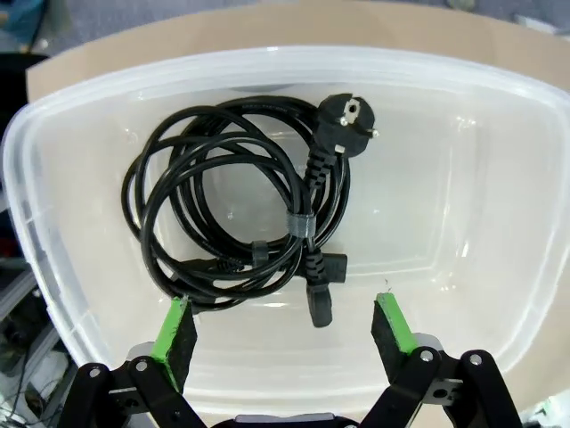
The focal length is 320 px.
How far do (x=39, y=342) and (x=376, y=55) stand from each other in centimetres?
152.5

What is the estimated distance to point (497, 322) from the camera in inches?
8.05

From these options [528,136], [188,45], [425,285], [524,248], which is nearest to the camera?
[528,136]

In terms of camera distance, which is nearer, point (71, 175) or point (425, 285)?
point (71, 175)

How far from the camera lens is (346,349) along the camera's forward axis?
23.5 cm

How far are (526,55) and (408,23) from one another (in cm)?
12.2

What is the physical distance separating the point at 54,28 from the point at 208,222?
137.8cm

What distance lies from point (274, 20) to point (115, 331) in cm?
26.5

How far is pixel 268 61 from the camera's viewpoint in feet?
0.378

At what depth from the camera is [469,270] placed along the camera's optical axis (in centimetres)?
25.2

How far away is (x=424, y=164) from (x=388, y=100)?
61mm

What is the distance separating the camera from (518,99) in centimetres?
13.7

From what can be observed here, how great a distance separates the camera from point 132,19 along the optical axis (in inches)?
36.34

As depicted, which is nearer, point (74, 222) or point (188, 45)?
point (74, 222)

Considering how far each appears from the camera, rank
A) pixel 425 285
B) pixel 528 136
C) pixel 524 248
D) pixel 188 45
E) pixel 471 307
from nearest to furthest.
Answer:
pixel 528 136, pixel 524 248, pixel 188 45, pixel 471 307, pixel 425 285

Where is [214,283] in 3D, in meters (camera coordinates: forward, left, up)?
(0.242, 0.053, -0.049)

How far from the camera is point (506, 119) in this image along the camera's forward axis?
18.0 cm

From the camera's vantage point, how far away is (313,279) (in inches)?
8.84

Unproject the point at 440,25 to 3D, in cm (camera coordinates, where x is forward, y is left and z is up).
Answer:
(19.8, -12.2, 15.1)

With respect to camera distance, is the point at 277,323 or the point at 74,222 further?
the point at 277,323

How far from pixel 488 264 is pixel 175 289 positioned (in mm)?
240

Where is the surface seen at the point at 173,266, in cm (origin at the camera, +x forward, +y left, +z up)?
(19.5, 7.0, -2.9)

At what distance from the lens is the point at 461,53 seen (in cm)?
20.5
